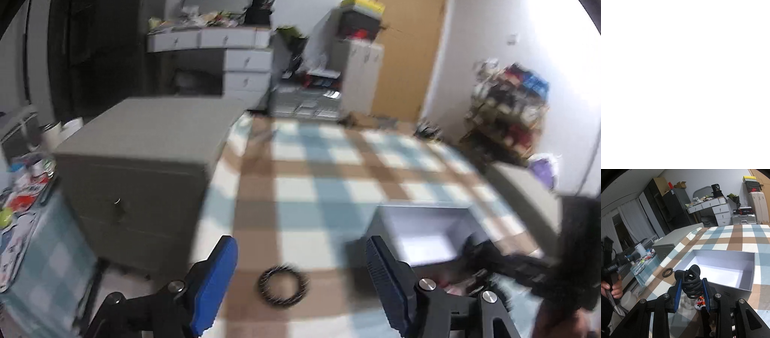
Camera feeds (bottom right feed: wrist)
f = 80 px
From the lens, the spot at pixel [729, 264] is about 18.7 cm away.
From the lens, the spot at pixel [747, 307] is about 4.2 cm away.
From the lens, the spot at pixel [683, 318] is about 13.8 cm away.
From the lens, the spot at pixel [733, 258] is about 17.0 cm away.
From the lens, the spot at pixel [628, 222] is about 242.1 cm away.
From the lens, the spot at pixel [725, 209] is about 126.9 cm away.
